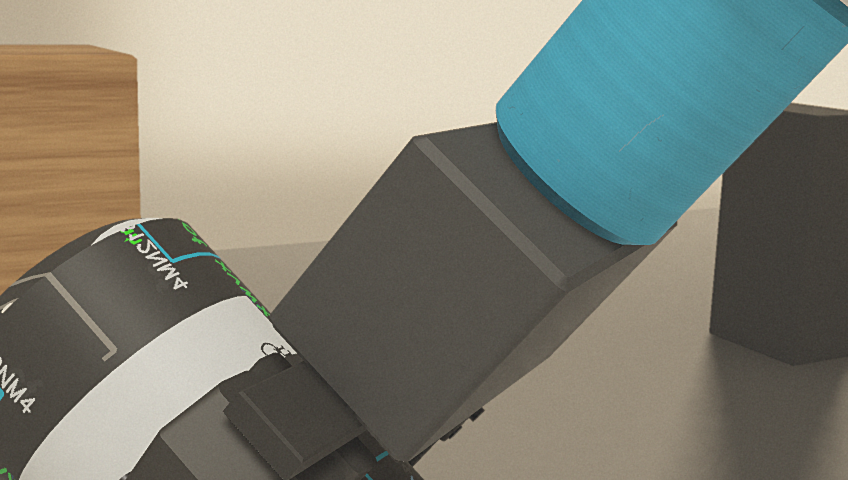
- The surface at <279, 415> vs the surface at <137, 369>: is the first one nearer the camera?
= Yes.
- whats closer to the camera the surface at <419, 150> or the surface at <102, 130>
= surface at <419, 150>
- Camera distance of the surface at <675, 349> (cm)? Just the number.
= 334.3
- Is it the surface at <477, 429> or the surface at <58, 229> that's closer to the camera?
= surface at <58, 229>
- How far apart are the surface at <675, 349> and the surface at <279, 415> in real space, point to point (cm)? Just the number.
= 324.7
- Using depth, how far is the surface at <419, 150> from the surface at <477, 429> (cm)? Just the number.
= 254.0
